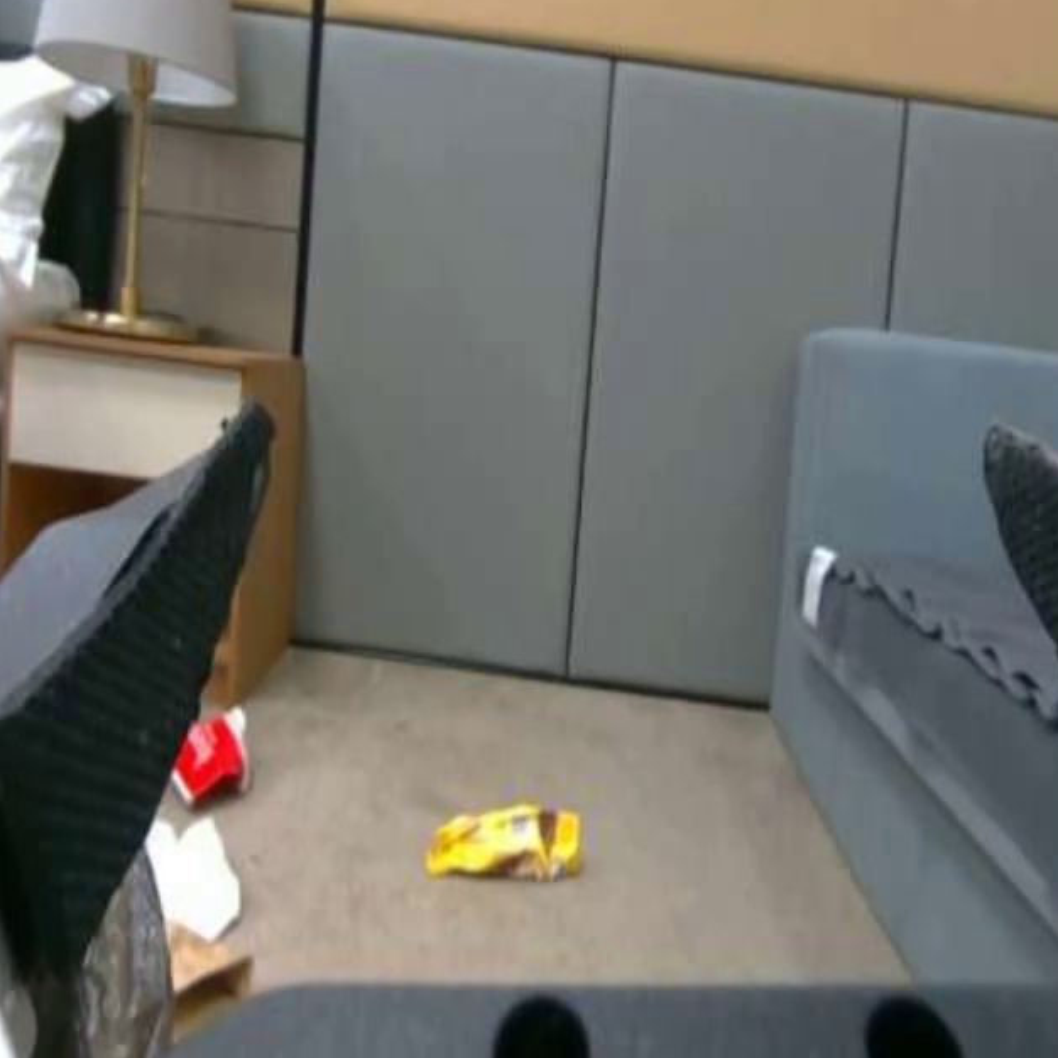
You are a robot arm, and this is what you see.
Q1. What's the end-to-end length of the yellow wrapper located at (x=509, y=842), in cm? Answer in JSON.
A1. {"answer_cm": 17.8}

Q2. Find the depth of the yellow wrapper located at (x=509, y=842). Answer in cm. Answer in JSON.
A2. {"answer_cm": 98.8}

